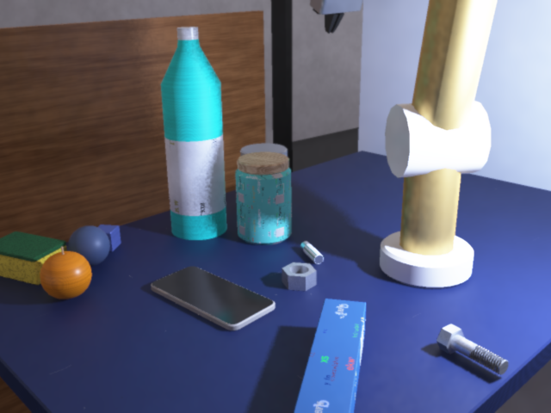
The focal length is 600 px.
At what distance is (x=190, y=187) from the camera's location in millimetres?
894

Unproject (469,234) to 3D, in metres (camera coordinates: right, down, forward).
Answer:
(0.294, 0.042, 0.935)

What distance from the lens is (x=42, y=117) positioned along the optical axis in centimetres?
119.4

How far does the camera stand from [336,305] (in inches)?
25.84

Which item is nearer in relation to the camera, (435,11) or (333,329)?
(333,329)

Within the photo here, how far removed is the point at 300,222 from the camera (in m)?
0.988

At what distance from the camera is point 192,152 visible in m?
0.875

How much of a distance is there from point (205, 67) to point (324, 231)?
31.0 cm

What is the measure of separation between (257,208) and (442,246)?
0.261 m

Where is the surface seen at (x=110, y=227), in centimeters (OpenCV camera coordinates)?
(-24.7, 3.2, 89.3)

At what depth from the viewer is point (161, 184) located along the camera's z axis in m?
1.443

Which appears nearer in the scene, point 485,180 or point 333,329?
point 333,329

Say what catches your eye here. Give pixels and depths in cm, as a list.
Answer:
- nut (299, 276): 76.2 cm
- phone (213, 298): 73.4 cm
- bottle (194, 141): 87.0 cm
- jar (263, 198): 87.1 cm

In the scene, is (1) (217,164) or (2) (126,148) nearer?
(1) (217,164)

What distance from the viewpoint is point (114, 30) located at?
4.141 ft

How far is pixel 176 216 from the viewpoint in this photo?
3.028 ft

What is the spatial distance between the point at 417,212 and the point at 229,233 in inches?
12.16

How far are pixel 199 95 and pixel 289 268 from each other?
0.276 m
